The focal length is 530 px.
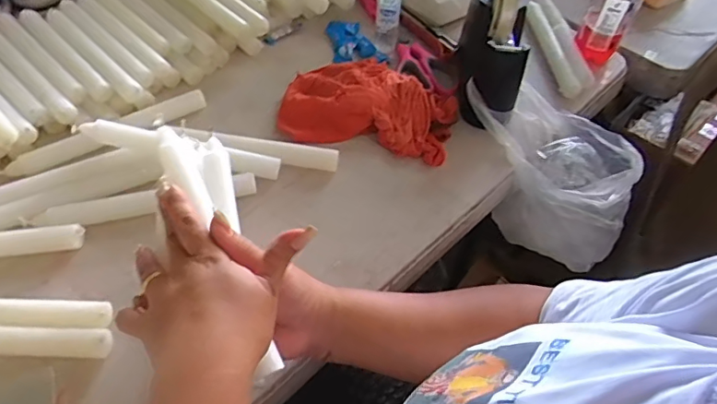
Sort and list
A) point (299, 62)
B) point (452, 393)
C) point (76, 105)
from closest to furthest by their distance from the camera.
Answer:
point (452, 393)
point (76, 105)
point (299, 62)

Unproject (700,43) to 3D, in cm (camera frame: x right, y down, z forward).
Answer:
(51.4, -23.7, 79.0)

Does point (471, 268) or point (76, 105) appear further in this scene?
point (471, 268)

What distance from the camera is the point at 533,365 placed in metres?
0.281

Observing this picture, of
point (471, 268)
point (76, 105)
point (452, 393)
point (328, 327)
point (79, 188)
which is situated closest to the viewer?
point (452, 393)

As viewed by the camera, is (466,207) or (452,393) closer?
(452,393)

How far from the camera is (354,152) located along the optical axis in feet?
1.878

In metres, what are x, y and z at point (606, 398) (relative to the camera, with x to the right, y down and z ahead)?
(0.107, 0.085, 0.227)

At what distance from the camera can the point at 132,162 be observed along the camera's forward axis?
502 millimetres

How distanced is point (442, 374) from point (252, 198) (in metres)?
0.275

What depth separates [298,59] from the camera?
2.212 feet

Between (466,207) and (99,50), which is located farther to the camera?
(99,50)

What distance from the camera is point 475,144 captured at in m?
0.598

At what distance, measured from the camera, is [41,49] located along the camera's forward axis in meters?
0.609

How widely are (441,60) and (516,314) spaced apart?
0.386 meters

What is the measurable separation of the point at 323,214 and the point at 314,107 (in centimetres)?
13.0

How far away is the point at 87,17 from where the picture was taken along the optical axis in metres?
0.657

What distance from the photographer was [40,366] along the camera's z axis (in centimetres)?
40.7

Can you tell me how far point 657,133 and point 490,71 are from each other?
2.203 feet

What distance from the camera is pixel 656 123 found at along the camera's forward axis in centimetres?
122.9

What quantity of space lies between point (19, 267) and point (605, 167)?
63.5 cm

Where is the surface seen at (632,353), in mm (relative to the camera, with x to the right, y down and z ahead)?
(129, 71, 248)

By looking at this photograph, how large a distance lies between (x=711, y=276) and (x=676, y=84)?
0.599 metres
